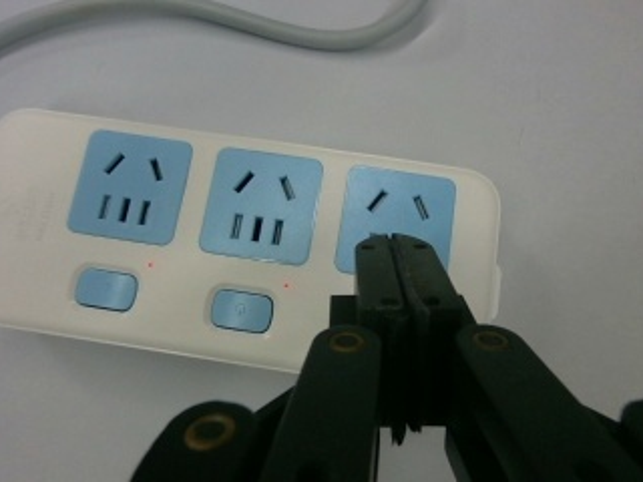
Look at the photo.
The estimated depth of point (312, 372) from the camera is 6.5 centimetres.
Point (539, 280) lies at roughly 15.5 centimetres from the camera.
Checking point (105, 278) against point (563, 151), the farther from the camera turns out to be point (563, 151).
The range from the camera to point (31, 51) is 18.8 centimetres.
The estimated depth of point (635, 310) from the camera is 15.1 centimetres.
